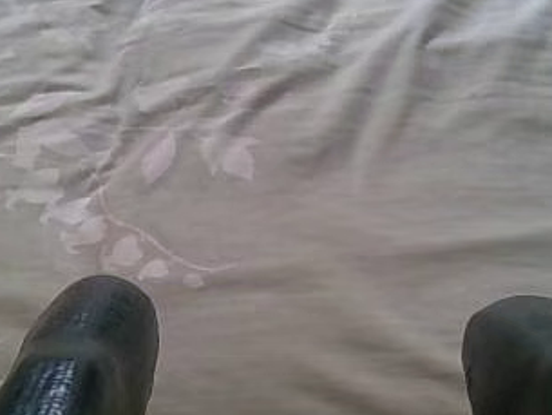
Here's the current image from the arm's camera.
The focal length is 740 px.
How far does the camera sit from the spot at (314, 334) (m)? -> About 0.346 meters.
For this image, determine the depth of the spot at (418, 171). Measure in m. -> About 0.406 meters.
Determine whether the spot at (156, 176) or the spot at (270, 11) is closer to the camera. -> The spot at (156, 176).
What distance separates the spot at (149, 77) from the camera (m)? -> About 0.477 meters.
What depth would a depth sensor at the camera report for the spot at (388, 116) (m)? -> About 0.434 meters.
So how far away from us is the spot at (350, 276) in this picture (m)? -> About 0.366 meters.
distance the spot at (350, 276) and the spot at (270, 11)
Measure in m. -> About 0.223 meters.
